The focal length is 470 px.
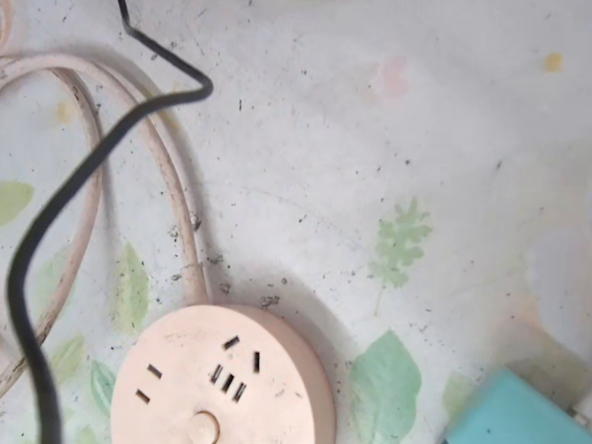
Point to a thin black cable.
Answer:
(26,337)

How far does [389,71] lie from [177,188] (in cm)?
10.6

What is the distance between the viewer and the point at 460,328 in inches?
7.45

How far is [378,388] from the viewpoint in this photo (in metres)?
0.196

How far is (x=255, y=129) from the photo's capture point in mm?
233

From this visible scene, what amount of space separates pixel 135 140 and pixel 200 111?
0.040m

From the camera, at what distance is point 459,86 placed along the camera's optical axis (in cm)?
20.6

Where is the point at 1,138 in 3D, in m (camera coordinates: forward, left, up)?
(0.291, 0.178, 0.044)

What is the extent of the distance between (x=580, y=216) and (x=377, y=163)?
8.0cm

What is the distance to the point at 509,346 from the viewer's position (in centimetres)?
18.3

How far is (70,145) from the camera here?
0.272 metres

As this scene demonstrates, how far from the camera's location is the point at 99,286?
0.826 feet

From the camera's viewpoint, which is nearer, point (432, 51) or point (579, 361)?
point (579, 361)

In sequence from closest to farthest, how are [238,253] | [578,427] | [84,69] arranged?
1. [578,427]
2. [238,253]
3. [84,69]

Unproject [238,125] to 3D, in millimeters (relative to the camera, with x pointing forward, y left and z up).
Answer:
(237, 28, 41)

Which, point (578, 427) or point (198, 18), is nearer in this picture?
point (578, 427)

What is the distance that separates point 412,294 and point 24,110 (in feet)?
0.799

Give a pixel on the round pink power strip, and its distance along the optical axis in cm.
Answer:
[221,412], 18.6 cm

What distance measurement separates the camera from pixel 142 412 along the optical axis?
0.650ft
